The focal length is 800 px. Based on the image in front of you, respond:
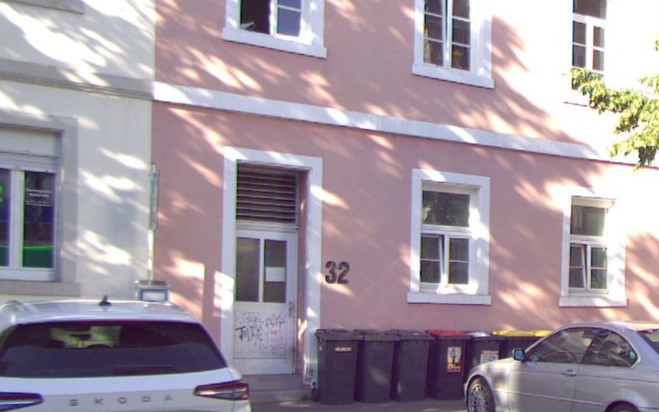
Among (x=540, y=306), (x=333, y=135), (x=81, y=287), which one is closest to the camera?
(x=81, y=287)

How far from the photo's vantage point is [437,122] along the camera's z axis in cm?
1338

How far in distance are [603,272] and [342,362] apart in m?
5.72

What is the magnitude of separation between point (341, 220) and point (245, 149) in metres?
1.72

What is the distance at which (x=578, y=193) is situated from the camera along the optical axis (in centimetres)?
1445

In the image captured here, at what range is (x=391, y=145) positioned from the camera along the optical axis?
517 inches

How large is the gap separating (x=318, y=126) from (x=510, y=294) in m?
4.23

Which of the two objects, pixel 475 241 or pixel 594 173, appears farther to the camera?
pixel 594 173

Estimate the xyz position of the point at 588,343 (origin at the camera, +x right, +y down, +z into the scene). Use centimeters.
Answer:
(264, 133, 789)

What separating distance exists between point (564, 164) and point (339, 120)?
4.26 meters

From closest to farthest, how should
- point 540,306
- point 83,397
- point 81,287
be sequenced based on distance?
point 83,397 → point 81,287 → point 540,306

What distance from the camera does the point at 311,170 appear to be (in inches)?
498

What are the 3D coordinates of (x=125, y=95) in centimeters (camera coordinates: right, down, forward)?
(-267, -139, 1190)

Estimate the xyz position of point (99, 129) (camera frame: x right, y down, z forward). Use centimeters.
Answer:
(-297, -93, 1176)

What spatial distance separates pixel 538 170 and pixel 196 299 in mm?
6212

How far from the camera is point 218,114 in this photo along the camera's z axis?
12294 mm

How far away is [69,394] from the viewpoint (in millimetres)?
4742

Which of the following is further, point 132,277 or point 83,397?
point 132,277

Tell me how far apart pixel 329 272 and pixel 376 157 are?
1932 millimetres

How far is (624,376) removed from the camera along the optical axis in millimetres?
7111

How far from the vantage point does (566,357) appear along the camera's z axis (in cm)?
804

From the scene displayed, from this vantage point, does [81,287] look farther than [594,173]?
No

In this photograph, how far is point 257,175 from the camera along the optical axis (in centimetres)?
1306
